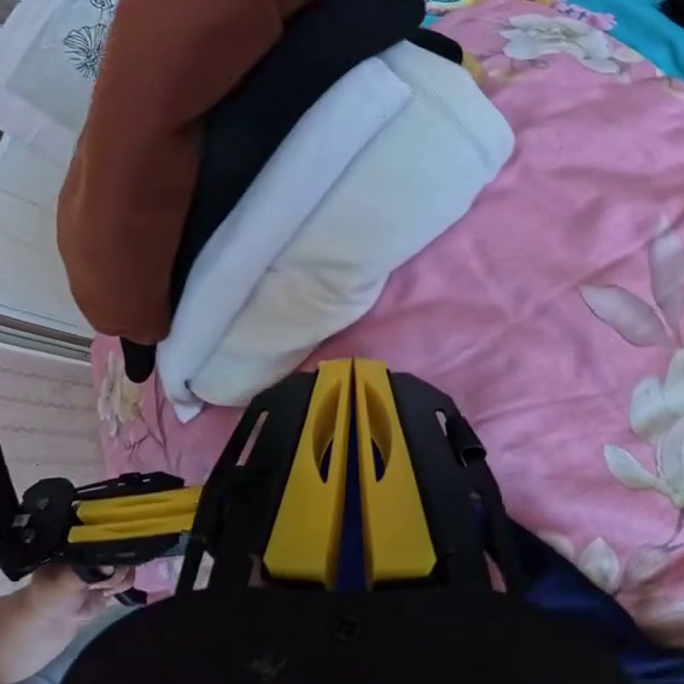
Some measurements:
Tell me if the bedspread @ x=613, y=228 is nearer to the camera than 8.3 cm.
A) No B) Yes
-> A) No
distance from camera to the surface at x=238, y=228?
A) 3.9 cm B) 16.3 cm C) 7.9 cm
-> B) 16.3 cm
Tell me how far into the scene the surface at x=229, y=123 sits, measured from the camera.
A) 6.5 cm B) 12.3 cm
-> B) 12.3 cm
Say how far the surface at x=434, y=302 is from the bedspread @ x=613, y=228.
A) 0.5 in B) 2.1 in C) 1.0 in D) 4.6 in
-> D) 4.6 in
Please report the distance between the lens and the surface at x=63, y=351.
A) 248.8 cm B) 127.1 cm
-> B) 127.1 cm
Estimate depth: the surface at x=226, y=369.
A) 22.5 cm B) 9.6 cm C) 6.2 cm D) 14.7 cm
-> A) 22.5 cm
